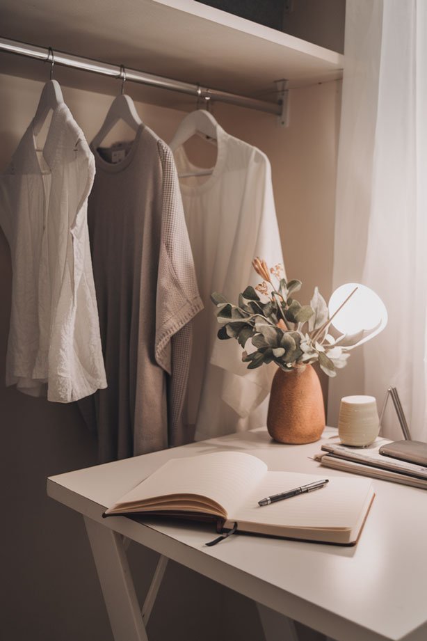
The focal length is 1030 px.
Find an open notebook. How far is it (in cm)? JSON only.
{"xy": [242, 495], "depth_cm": 119.8}
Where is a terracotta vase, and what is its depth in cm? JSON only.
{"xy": [296, 406], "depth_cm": 144.7}
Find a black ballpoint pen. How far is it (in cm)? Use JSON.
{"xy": [293, 492], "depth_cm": 120.7}
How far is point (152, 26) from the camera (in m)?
1.39
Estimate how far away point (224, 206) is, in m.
1.58
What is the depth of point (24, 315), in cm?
145.3
